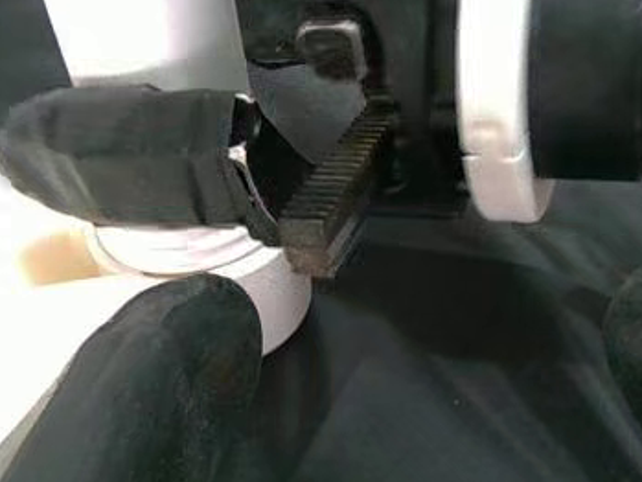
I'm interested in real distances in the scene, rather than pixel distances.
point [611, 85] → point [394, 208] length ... 0.054 meters
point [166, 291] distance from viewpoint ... 0.089 meters
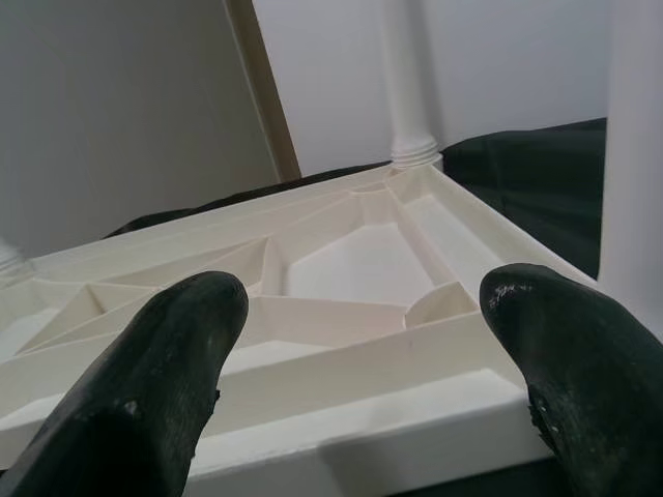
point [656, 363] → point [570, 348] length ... 0.013 meters
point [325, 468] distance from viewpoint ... 0.140 meters
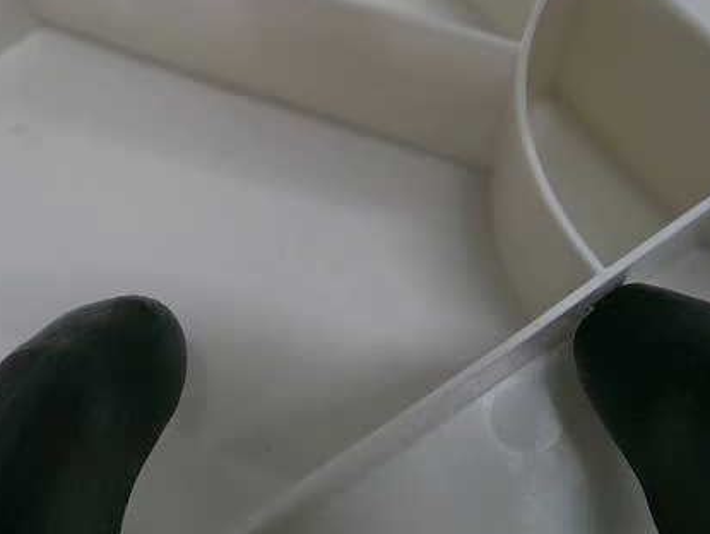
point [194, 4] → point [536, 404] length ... 0.091 meters
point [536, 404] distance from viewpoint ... 0.104 meters
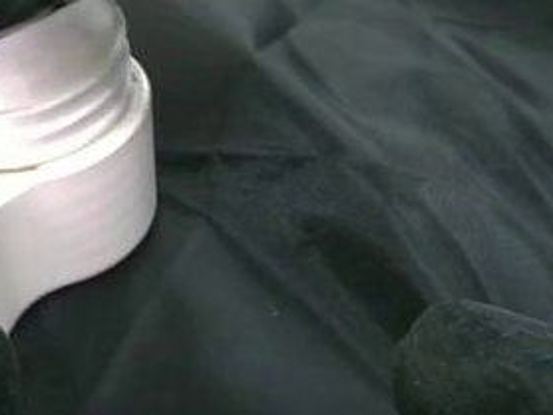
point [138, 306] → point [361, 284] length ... 0.047 meters
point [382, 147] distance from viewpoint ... 0.204 meters
